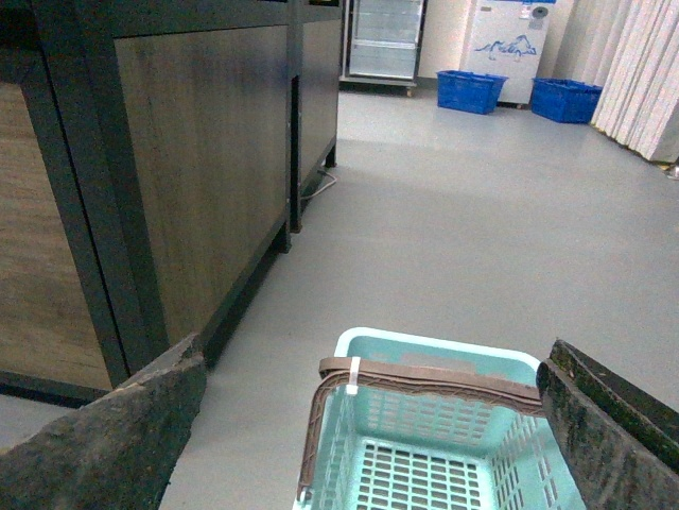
How far away from the viewer does the dark wooden cabinet @ 203,160 sit, in centimeters? Just the number. Answer: 62.4
Find the depth of the spot at 132,163. [centimeters] Just the number. Answer: 45.4
Tell me how far it is between the spot at 190,379 and the spot at 132,163. [centimeters] Just the number. Answer: 43.3
Check whether the spot at 91,237 lies at a greater depth than the spot at 190,379. True or false? Answer: True.
Find the depth of the spot at 375,384. [centimeters] Just the number. Answer: 43.7
The spot at 387,427 or the spot at 276,260: which one is nearer the camera? Answer: spot at 387,427
Tell me if the spot at 112,491 is beyond 10 cm from the camera. True or false? Answer: False.
